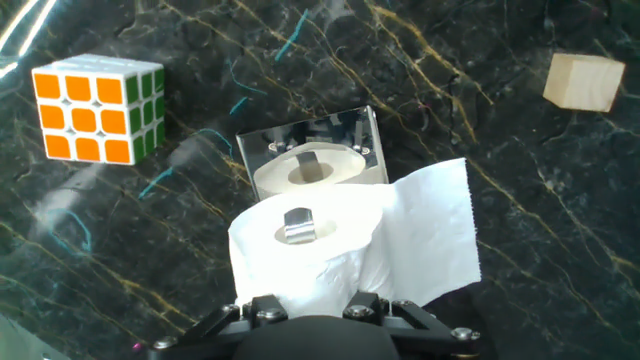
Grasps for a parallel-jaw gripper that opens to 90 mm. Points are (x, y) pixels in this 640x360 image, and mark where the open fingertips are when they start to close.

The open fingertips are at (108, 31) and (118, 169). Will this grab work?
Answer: Yes

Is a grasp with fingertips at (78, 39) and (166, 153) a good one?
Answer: Yes

